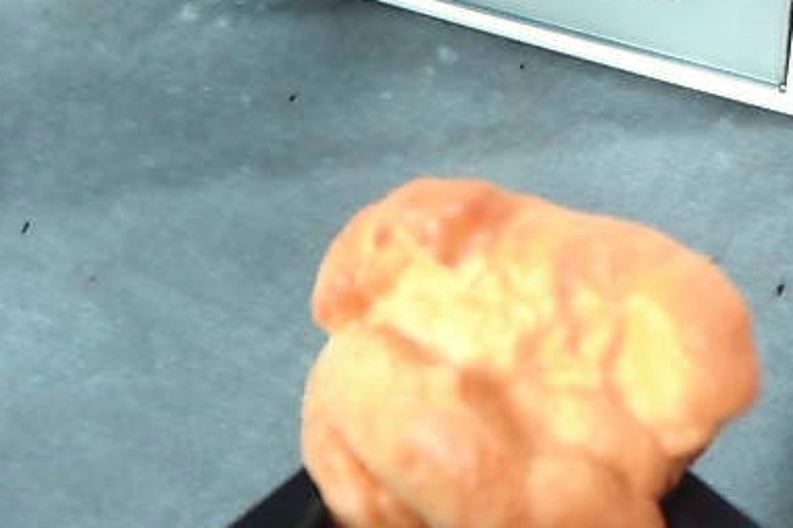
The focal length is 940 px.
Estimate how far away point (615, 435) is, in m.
0.096
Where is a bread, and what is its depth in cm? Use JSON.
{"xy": [523, 387], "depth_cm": 9.7}
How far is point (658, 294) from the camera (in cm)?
10.0
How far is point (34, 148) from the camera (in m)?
0.413
